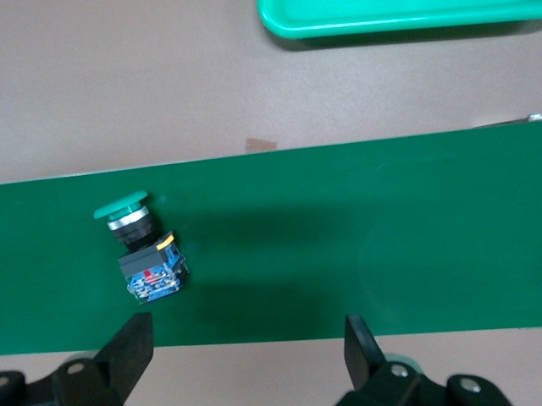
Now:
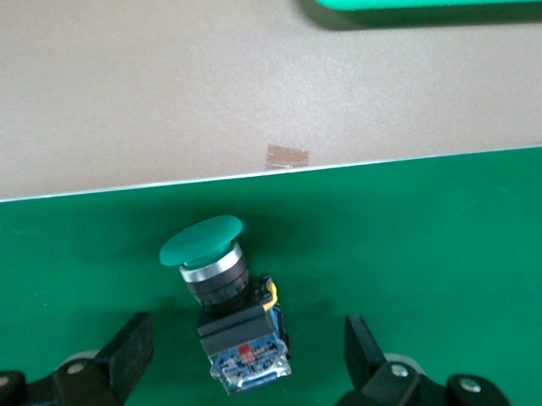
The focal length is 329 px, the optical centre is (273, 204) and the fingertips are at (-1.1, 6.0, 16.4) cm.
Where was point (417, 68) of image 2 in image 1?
[357, 77]
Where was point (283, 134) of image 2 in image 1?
[257, 129]
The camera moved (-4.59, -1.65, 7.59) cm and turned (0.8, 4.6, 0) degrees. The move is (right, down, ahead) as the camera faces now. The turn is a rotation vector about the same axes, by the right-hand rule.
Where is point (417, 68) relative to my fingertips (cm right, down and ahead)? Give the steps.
In image 1: (357, 77)
Lens distortion: small
Without the rotation = (357, 77) rotated by (-0.8, -4.6, 0) degrees = (329, 84)
Shift in x = 329 − 417 = -88 px
Pixels from centre = 329 − 273 = 56 px
Depth = (focal length × move right − pixels from centre × move ahead) / shift = (329 × (-4.59) − 56 × 7.59) / (-88) = (-1510.11 − 425.04) / (-88) = -1935.15 / (-88) = 22.0 cm
Right of the camera = (x − centre x) × depth / focal length = (417 − 273) × 22.0 / 329 = 9.6 cm
Down from the camera = (y − centre y) × depth / focal length = (68 − 204) × 22.0 / 329 = -9.1 cm
From the fingertips = (right, down, depth) − fingertips = (9.6, -9.1, 22.0) − (-1.1, 6.0, 16.4) = (10.7, -15.1, 5.6) cm
Between the fingers? no
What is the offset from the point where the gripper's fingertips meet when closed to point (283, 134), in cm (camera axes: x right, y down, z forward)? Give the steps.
In image 1: (257, 129)
Lens distortion: small
Without the rotation = (257, 129) rotated by (-0.8, -4.6, 0) degrees = (230, 133)
Shift in x = 230 − 283 = -53 px
Pixels from centre = 230 − 273 = -43 px
Depth = (focal length × move right − pixels from centre × move ahead) / shift = (329 × (-4.59) − (-43) × 7.59) / (-53) = (-1510.11 − (-326.37)) / (-53) = -1183.74 / (-53) = 22.3 cm
Right of the camera = (x − centre x) × depth / focal length = (283 − 273) × 22.3 / 329 = 0.7 cm
Down from the camera = (y − centre y) × depth / focal length = (134 − 204) × 22.3 / 329 = -4.7 cm
From the fingertips = (right, down, depth) − fingertips = (0.7, -4.7, 22.3) − (-1.1, 6.0, 16.4) = (1.8, -10.7, 5.9) cm
Between the fingers? no
